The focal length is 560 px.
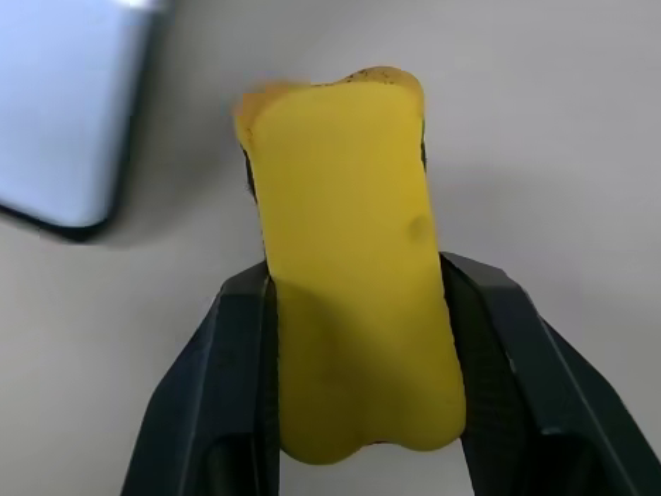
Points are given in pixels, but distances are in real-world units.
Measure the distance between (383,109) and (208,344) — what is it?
0.046 m

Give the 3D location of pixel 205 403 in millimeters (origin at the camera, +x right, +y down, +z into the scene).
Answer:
(-14, 18, 63)

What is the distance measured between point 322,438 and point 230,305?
0.025m

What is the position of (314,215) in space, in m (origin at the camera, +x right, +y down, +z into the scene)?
(-0.003, -0.005, 0.085)

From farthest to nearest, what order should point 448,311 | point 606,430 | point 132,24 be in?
point 132,24 > point 448,311 > point 606,430

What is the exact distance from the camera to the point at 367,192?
3.38 inches

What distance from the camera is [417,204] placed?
8.8 centimetres

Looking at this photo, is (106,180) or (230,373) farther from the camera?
(106,180)

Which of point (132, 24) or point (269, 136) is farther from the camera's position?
point (132, 24)

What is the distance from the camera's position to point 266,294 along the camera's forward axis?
82mm

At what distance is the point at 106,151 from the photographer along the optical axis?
14.4cm

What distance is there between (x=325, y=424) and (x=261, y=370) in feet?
0.067

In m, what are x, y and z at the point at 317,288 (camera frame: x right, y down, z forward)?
(-0.002, 0.006, 0.084)

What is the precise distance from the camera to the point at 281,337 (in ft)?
0.276

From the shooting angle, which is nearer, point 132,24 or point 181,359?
point 181,359

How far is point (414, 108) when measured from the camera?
93 mm

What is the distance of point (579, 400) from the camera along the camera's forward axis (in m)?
0.065

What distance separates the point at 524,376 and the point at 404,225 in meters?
0.029

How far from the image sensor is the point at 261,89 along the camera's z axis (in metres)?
0.095

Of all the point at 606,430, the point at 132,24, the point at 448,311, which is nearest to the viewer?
the point at 606,430

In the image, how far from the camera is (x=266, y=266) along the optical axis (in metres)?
0.092

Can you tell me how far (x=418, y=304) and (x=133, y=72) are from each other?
0.332 feet
